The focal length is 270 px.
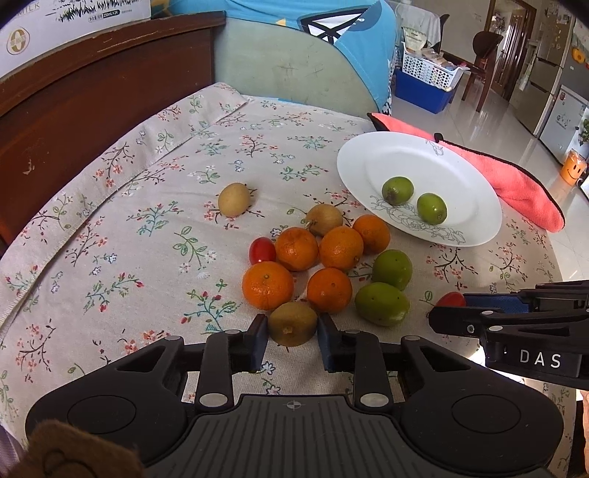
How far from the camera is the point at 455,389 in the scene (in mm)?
58

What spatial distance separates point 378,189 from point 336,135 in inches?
5.64

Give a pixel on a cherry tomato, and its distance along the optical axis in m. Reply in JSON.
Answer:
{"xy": [262, 251], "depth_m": 0.193}

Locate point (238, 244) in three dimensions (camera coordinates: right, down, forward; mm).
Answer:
(-45, -8, 215)

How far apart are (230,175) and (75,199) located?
167 mm

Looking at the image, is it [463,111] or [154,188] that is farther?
[463,111]

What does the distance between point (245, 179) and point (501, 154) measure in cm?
171.4

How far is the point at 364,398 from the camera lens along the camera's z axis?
62 millimetres

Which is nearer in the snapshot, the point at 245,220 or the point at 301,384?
the point at 301,384

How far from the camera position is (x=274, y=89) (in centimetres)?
43.3

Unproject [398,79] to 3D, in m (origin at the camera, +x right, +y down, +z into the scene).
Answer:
(0.676, -1.138, 1.438)

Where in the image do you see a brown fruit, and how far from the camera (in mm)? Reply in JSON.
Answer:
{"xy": [292, 327], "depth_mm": 140}

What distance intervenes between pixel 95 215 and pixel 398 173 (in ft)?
1.11

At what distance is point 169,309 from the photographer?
0.573 ft

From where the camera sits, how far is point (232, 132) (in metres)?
0.34

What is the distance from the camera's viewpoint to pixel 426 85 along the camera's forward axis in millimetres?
1346

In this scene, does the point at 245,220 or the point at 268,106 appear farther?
the point at 268,106

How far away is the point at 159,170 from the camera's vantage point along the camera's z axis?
0.28m

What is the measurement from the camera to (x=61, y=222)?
0.629 feet
